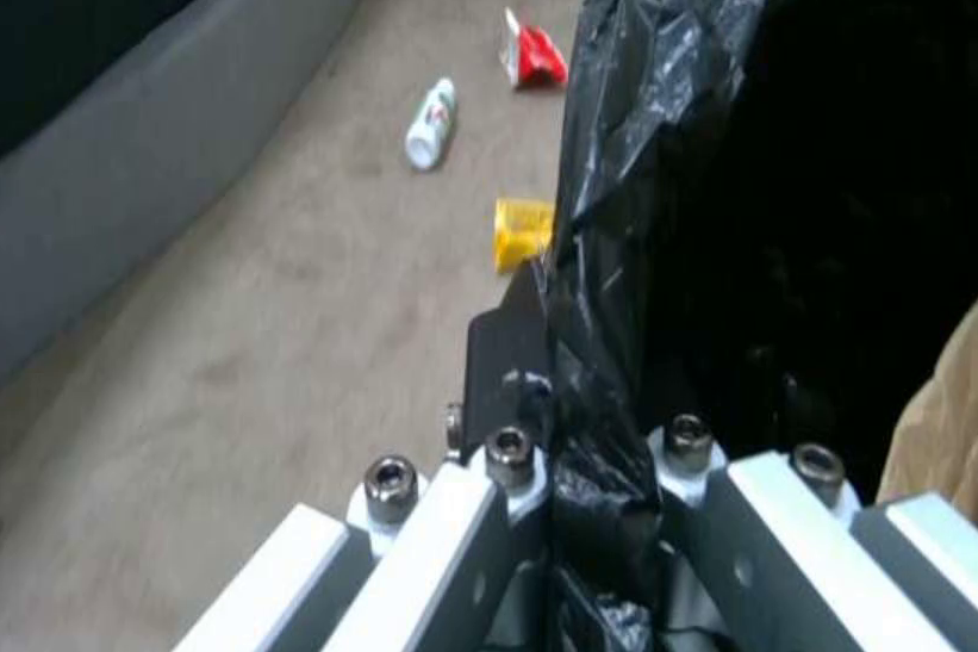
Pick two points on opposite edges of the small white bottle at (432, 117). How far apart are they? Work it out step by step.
Physical size ≈ 13.5 cm
Opposite edges: (415, 168), (447, 77)
Size in pixels = √((447 - 415)² + (168 - 77)²) = 96 px
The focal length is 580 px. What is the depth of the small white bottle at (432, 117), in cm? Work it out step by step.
Depth = focal length · physical size / size in pixels = 580 · 13.5 / 96 = 81.6 cm
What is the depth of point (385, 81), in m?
0.953
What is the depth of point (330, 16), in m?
1.011
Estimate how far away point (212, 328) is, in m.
0.650
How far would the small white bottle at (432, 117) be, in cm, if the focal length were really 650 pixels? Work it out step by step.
Depth = focal length · physical size / size in pixels = 650 · 13.5 / 96 = 91.4 cm
